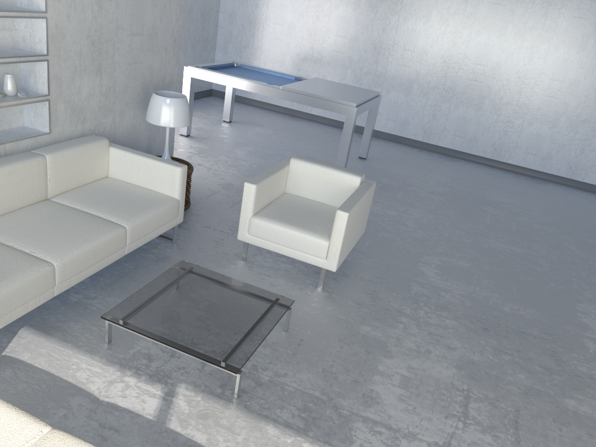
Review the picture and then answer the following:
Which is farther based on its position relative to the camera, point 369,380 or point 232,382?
point 369,380

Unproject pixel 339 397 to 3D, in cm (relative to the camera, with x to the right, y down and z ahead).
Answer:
(21, 88, 261)

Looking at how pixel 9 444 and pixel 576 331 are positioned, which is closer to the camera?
pixel 9 444

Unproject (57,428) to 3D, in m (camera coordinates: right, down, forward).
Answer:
(-1.01, 0.86, 2.17)

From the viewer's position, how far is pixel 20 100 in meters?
3.15

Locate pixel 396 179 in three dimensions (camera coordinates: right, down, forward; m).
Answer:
(1.16, -0.52, 6.09)

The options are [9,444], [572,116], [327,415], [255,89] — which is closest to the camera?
[9,444]

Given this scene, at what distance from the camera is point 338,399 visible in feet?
8.52

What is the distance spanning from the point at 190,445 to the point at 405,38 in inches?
254

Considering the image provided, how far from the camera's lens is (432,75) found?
23.8 feet

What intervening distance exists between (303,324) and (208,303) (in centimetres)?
63

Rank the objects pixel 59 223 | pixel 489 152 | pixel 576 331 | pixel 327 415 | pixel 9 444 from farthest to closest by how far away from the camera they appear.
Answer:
pixel 489 152
pixel 576 331
pixel 59 223
pixel 327 415
pixel 9 444

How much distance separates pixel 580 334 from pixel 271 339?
219 centimetres

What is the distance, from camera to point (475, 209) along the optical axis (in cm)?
558

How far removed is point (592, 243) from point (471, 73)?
9.78 feet

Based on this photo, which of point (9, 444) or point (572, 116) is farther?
point (572, 116)

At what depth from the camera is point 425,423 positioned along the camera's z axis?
255cm

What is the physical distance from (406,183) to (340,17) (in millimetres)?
2963

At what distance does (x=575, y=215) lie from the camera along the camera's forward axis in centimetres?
597

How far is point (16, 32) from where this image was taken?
3.23 metres

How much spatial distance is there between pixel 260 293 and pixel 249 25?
6065mm

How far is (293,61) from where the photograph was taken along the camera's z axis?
7.92 meters

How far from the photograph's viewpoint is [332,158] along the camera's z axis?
644 centimetres
